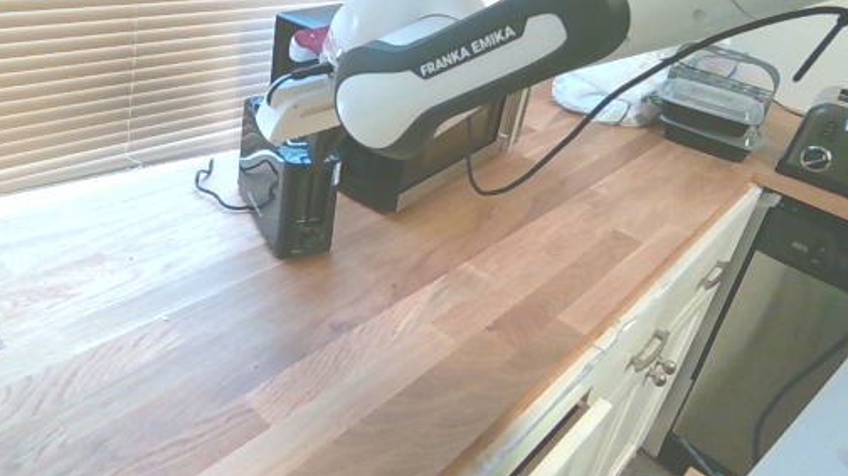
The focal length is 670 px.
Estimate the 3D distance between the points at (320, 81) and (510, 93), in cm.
26.7
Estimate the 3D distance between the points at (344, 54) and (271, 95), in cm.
8.1
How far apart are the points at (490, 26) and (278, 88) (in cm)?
27.0
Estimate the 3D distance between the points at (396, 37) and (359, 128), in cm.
8.2
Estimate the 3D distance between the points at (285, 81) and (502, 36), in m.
0.270
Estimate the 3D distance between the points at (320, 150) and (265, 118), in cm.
12.0
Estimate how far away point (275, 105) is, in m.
0.671
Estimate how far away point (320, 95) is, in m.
0.675
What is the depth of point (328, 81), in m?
0.684
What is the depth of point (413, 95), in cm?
50.1
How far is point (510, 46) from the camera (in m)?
0.442
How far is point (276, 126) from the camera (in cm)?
68.1
